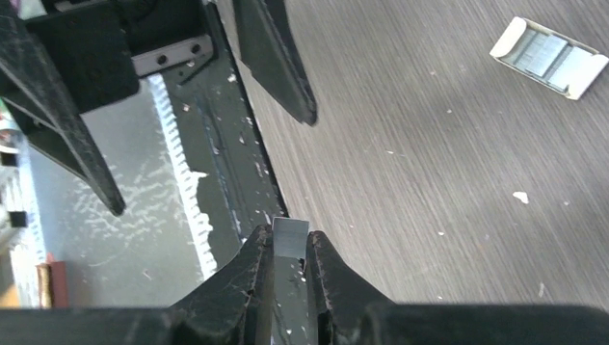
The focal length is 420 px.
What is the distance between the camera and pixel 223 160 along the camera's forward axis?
45.7 centimetres

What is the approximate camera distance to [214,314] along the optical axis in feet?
0.241

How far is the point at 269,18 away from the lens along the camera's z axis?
0.189 m

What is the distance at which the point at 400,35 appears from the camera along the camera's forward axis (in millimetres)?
354

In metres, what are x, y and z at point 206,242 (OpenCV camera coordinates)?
(-0.109, 0.078, 0.460)

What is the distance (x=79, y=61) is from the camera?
0.193m

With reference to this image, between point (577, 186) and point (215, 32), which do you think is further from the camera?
point (215, 32)

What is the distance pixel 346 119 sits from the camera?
14.84 inches

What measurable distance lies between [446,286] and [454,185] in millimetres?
78

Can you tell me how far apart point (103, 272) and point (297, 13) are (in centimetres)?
42.8

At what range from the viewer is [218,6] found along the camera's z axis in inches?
18.72

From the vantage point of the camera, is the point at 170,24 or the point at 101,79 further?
the point at 170,24

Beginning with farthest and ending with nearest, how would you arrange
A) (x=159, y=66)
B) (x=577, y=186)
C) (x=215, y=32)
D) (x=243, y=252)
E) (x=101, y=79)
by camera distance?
(x=215, y=32), (x=577, y=186), (x=159, y=66), (x=101, y=79), (x=243, y=252)

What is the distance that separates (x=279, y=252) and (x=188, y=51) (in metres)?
0.142

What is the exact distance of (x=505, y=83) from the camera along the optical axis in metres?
0.306

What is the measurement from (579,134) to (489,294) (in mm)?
126

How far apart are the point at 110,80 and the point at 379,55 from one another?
23.1 cm

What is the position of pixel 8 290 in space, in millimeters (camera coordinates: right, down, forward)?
(-552, 220, 753)

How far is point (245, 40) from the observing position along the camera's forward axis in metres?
0.216

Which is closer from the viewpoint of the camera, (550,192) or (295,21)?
(550,192)

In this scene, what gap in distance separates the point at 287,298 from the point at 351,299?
331mm

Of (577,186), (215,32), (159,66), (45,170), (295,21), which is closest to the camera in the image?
(159,66)

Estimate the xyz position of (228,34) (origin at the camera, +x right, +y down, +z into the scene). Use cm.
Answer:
(-8.4, -15.3, 46.5)
